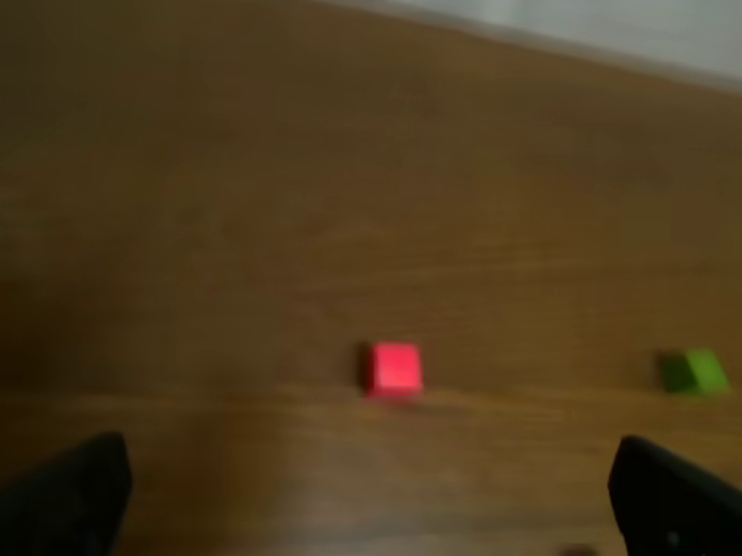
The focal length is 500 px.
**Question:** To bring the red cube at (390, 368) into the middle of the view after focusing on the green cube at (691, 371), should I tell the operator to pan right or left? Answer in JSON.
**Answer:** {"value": "left"}

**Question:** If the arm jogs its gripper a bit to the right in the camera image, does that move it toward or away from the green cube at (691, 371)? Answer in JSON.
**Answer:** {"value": "toward"}

